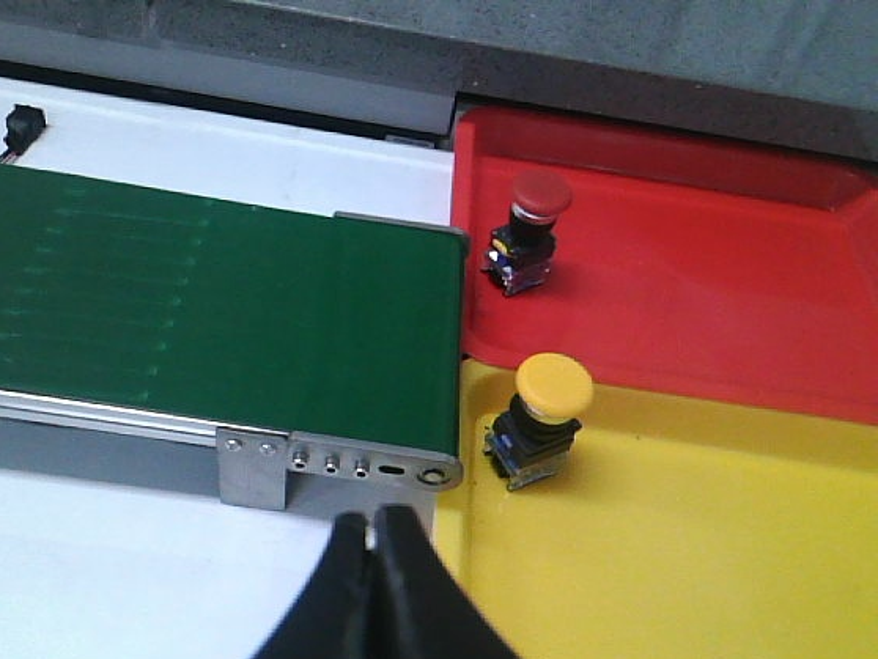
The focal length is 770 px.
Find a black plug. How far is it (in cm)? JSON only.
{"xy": [25, 121], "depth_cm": 55.6}
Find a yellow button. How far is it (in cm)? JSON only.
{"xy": [554, 384], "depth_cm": 37.3}
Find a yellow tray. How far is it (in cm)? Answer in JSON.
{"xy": [683, 581], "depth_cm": 39.7}
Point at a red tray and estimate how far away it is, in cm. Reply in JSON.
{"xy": [715, 276], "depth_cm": 54.6}
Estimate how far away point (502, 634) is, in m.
0.370
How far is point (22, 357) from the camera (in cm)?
35.8
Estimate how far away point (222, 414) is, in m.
0.352
